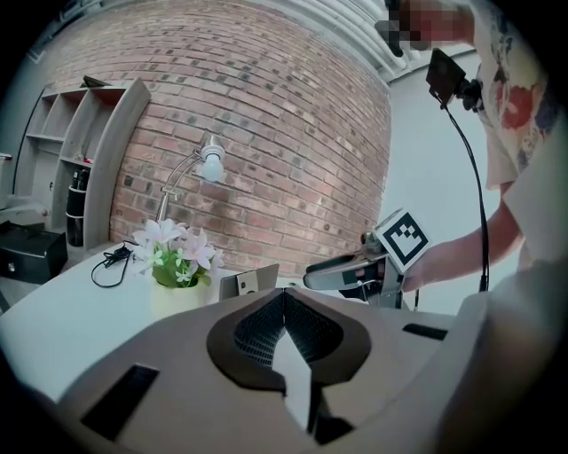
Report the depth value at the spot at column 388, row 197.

Its depth is about 79.4 cm.

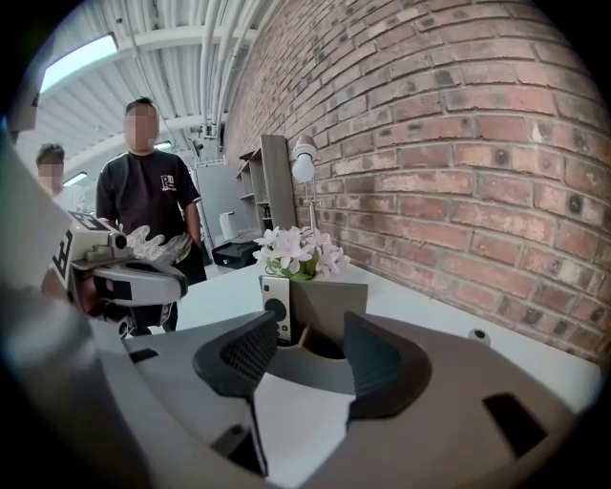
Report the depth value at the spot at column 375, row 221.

Its depth is about 40.5 cm.

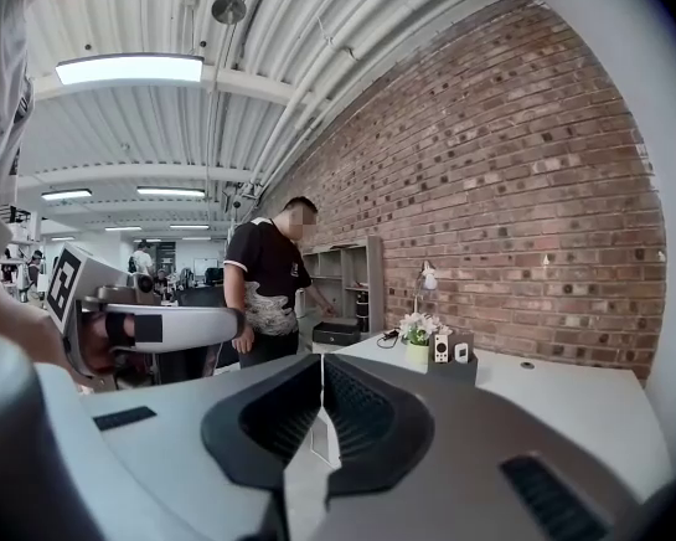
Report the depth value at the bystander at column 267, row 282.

Its depth is about 82.5 cm.

